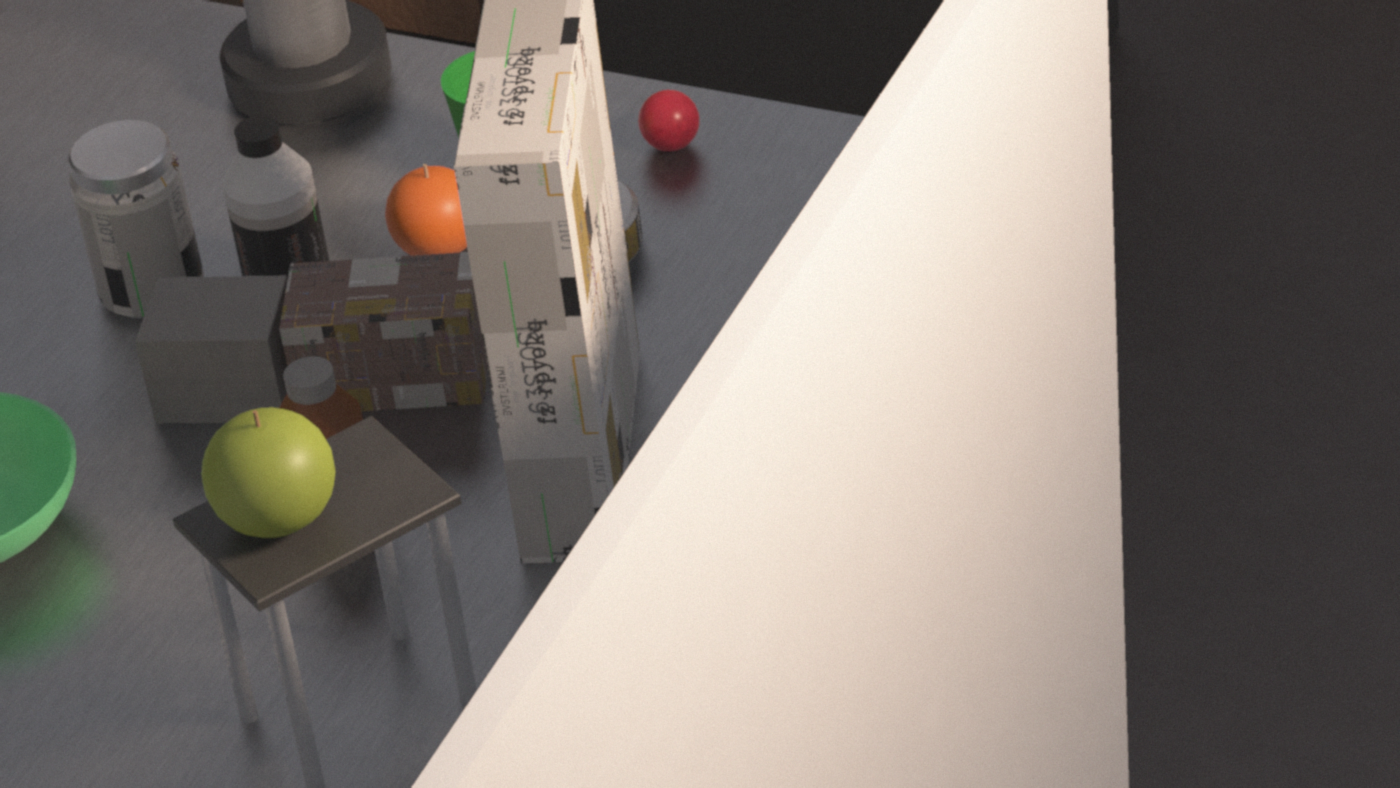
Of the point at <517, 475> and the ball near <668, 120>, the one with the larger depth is the ball near <668, 120>.
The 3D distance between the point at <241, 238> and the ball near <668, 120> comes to 1.0 ft.
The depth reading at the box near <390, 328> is 7.5 ft.
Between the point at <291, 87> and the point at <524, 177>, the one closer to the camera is the point at <524, 177>.
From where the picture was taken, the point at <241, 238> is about 7.9 ft away.
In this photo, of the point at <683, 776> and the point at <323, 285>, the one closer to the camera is the point at <683, 776>.
